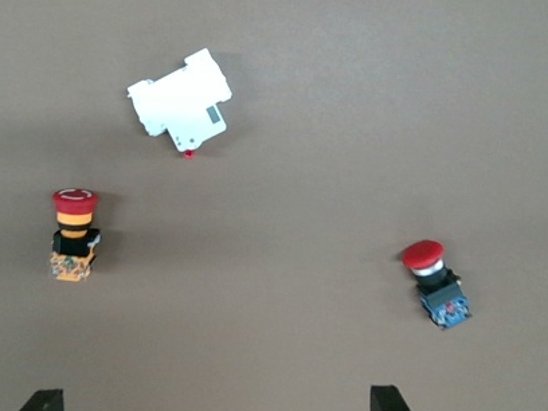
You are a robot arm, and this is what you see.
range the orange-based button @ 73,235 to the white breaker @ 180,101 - 15 centimeters.
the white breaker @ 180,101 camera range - 42 centimeters.
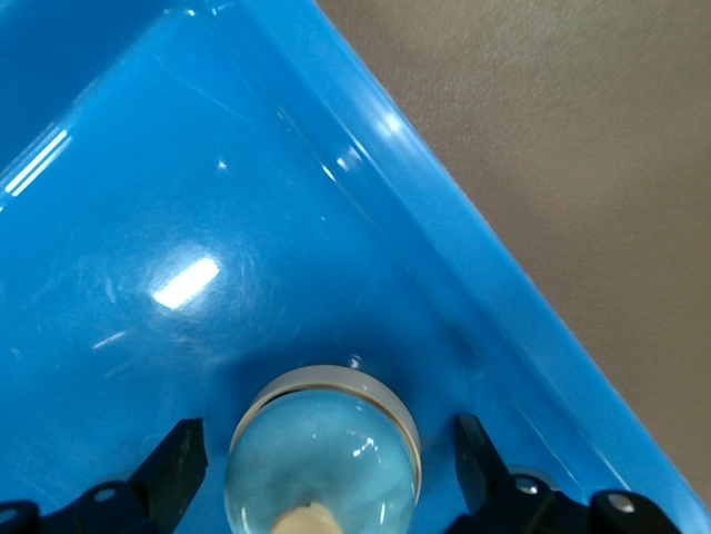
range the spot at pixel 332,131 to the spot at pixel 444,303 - 6 centimeters.
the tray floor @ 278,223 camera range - 14 centimeters.
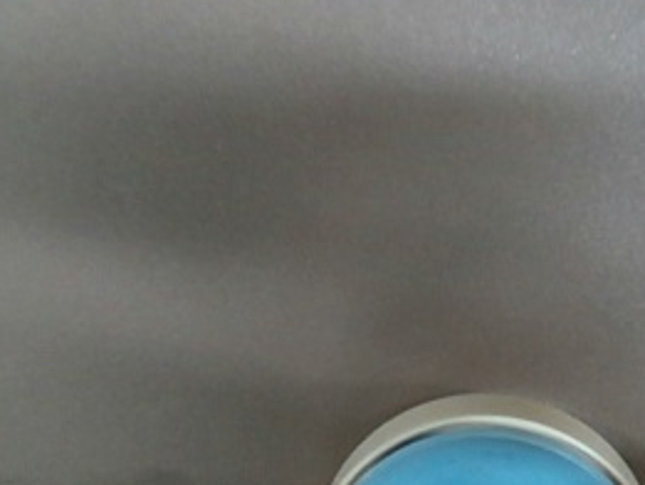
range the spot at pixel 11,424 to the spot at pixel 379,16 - 10 centimeters.
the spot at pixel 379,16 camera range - 17 centimeters.
